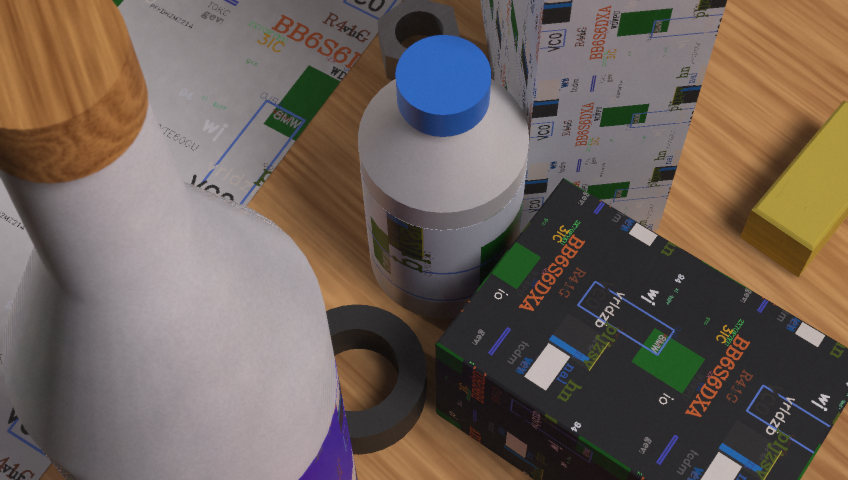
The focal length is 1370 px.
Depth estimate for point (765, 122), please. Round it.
0.56 m
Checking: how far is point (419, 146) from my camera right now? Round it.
0.44 m
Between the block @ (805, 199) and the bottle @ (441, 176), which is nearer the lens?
the bottle
